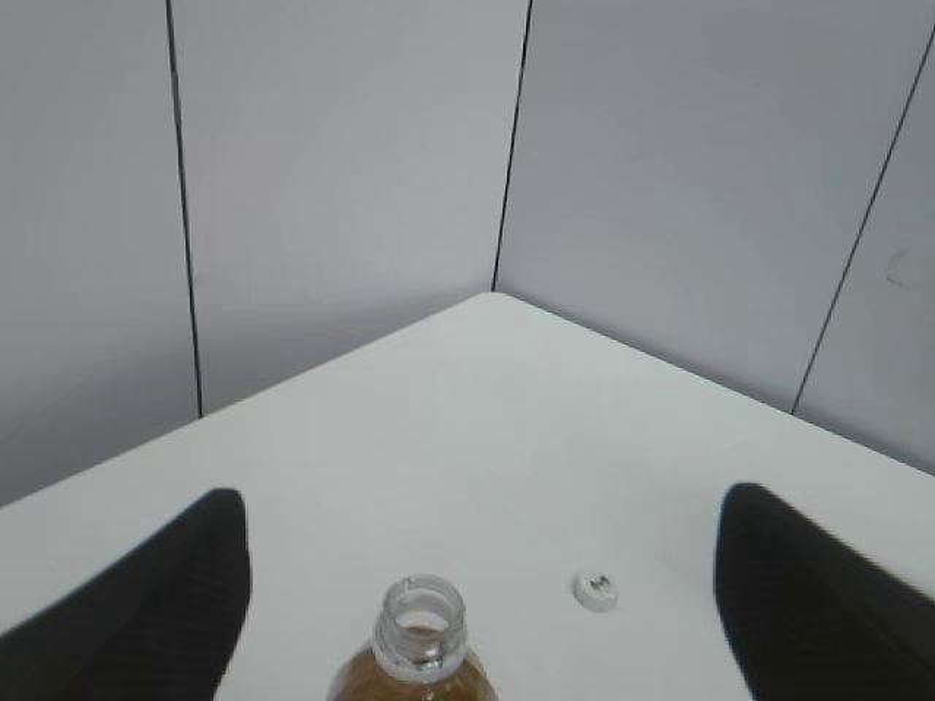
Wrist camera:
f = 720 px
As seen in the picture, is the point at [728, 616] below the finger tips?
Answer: yes
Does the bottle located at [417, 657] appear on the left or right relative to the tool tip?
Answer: left
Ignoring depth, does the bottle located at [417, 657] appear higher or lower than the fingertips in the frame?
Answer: lower
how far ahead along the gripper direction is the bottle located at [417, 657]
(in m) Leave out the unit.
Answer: 0.069
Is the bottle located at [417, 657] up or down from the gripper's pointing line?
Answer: down
